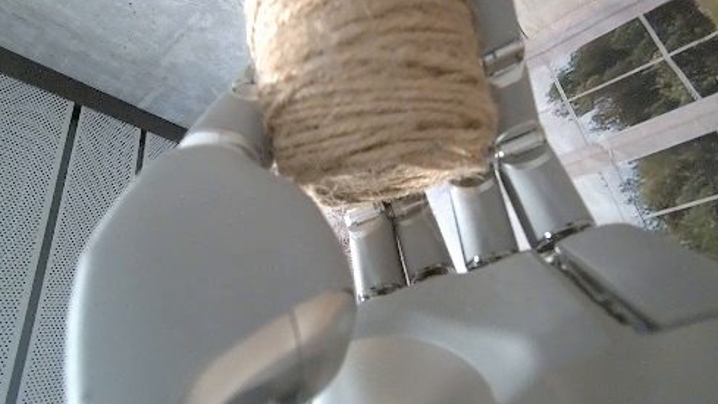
From the look of it, the spool at (372, 58) is 75 millimeters from the camera.
In camera coordinates, point (184, 97) has a depth of 1230 millimeters.
From the camera's viewpoint, the farther of point (171, 25) and point (338, 118) is point (171, 25).
The camera is separated from point (646, 146) by 434 millimeters.
Measured from the camera, the farther of point (289, 130) and point (699, 146) is point (699, 146).
From the lens, point (38, 403) is about 841 millimeters away.
